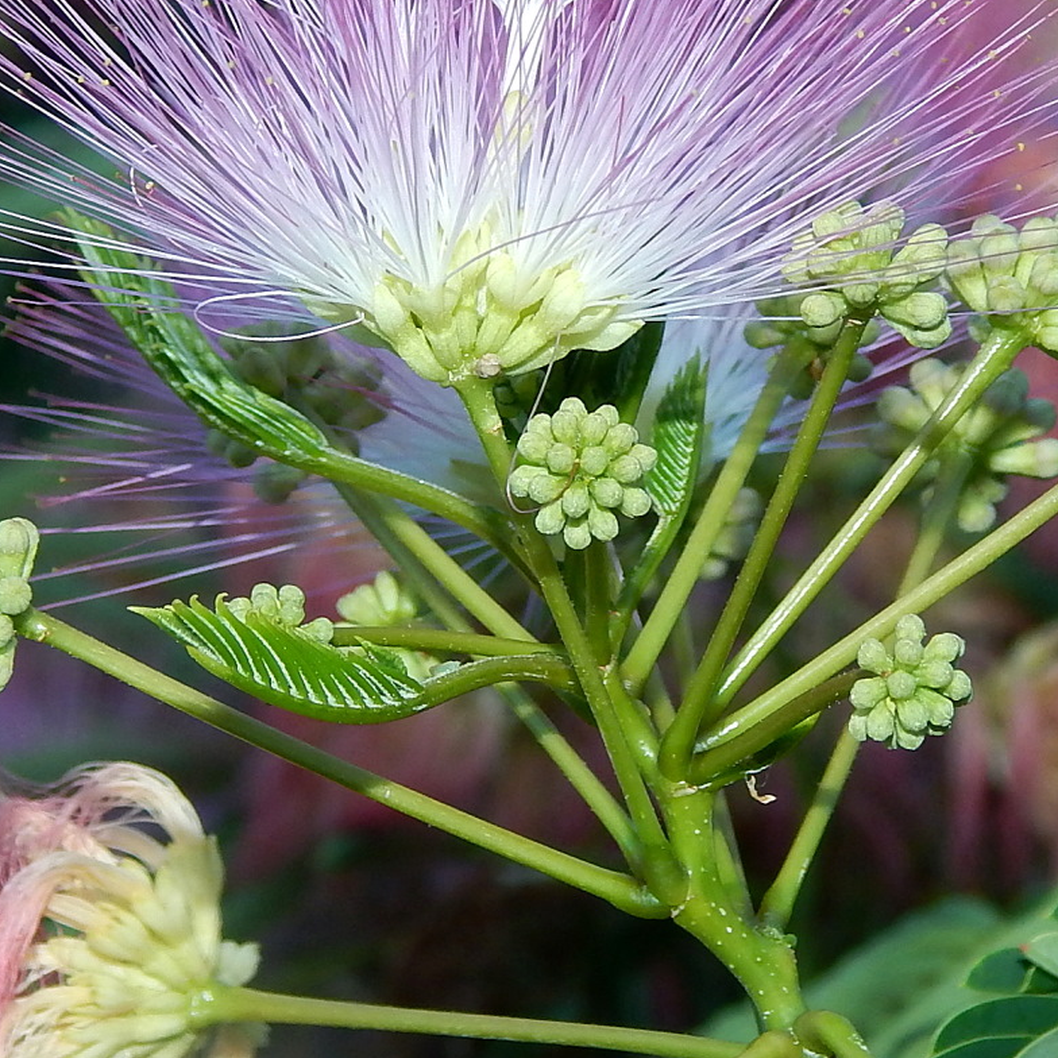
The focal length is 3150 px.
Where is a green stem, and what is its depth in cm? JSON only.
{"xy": [339, 769], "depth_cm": 12.5}
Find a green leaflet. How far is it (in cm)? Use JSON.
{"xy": [329, 664], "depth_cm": 12.1}
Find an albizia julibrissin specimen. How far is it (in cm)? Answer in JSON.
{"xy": [474, 33], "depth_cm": 13.4}
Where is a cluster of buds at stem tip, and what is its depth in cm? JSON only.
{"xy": [976, 436], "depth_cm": 13.7}
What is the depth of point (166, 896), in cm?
13.6
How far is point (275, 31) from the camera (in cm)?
13.5
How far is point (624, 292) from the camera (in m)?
0.133
